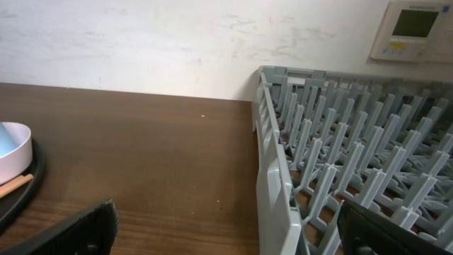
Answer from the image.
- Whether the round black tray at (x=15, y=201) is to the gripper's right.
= No.
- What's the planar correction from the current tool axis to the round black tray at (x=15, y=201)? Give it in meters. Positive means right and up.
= [-0.269, -0.137]
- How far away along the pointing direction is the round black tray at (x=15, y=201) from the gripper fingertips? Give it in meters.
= 0.151
